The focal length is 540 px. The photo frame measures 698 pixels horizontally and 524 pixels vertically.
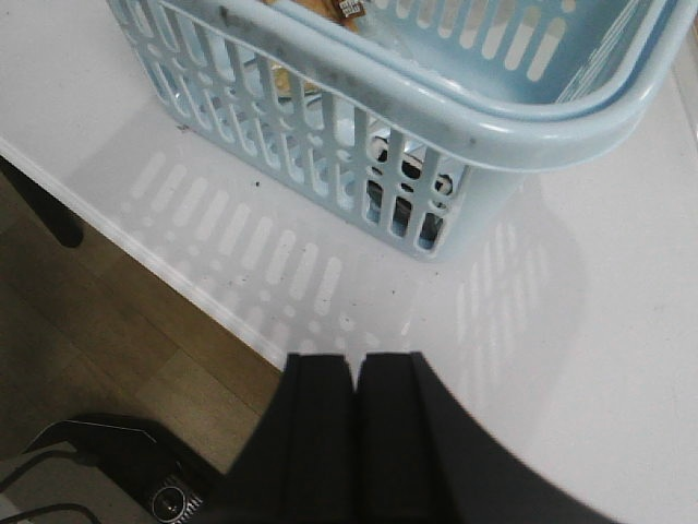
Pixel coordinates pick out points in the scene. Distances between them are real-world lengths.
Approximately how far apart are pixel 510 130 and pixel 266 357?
21.6 cm

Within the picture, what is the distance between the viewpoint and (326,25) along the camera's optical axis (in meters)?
0.205

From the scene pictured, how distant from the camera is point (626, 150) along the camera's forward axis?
419mm

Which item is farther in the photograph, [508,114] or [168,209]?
[168,209]

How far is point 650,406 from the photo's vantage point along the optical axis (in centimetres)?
33.5

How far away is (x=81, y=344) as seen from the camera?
1.133 m

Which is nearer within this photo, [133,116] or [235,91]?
[235,91]

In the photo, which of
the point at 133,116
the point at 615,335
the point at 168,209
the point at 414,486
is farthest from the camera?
the point at 133,116

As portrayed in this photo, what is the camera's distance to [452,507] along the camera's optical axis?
0.067m

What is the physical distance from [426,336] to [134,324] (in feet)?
3.137

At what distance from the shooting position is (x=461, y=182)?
25.2 cm

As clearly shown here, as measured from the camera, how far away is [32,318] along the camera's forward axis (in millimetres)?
1152

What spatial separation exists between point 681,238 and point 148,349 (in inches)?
39.91

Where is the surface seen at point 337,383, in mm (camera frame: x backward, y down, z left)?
(-100, 25, 1)

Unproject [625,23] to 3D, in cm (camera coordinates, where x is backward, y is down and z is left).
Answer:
(-25.6, -10.7, -13.2)

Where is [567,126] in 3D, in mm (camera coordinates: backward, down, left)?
(-187, -43, -77)

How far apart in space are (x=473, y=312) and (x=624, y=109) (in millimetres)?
187

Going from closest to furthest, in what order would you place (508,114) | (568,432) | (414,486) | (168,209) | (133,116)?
(414,486) → (508,114) → (568,432) → (168,209) → (133,116)

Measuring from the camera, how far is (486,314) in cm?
35.6

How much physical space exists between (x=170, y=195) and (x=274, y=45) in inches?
8.05

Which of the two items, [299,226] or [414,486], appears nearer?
[414,486]

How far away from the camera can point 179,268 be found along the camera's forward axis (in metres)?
0.361

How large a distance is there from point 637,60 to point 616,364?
0.210 m
